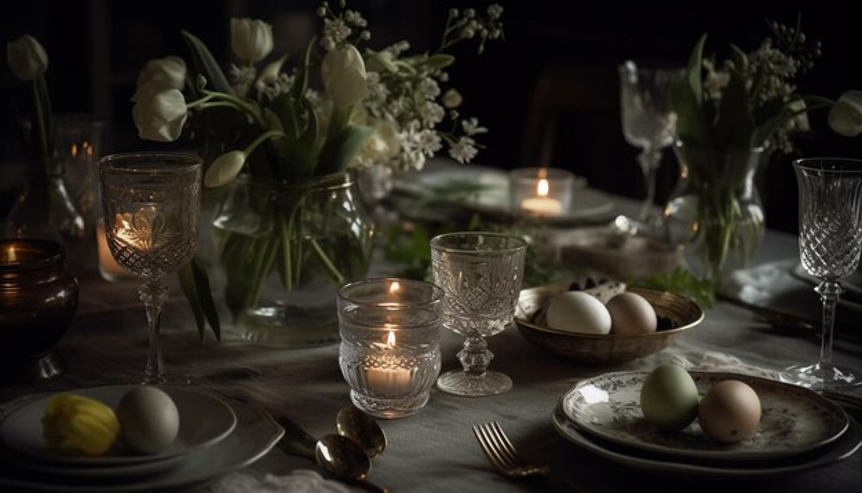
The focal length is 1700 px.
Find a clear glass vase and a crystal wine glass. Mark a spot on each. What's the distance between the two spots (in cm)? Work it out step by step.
Clear glass vase: at (291, 256), depth ≈ 155.9 cm
Crystal wine glass: at (152, 227), depth ≈ 141.3 cm
Gap in the image plane ≈ 10.7 cm
Depth gap = 155.9 - 141.3 = 14.6 cm
Total distance = √(gap in the image plane² + depth gap²) = √(10.7² + 14.6²) = 18.1 cm
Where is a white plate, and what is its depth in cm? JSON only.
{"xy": [770, 441], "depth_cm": 127.3}
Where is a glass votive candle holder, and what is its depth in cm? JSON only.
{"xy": [390, 343], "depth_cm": 134.5}
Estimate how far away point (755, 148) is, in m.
1.71
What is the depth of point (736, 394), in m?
1.26
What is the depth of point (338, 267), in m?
1.58
